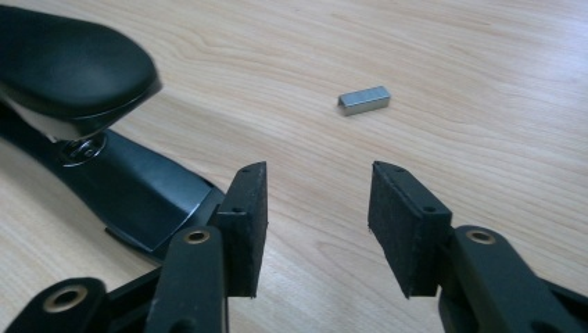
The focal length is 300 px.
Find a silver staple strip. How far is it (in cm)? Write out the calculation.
Location: (368, 100)
Opposite edges: (340, 106), (390, 95)
Size in the image = √((390 - 340)² + (106 - 95)²) = 51 px
Actual size ≈ 3.7 cm
Depth = focal length × actual size / size in the image = 300 × 3.7 / 51 = 21.8 cm
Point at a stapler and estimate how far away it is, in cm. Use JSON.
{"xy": [78, 72], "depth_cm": 7.9}
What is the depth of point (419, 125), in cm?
20.7
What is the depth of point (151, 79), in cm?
8.2
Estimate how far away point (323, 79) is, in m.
0.237
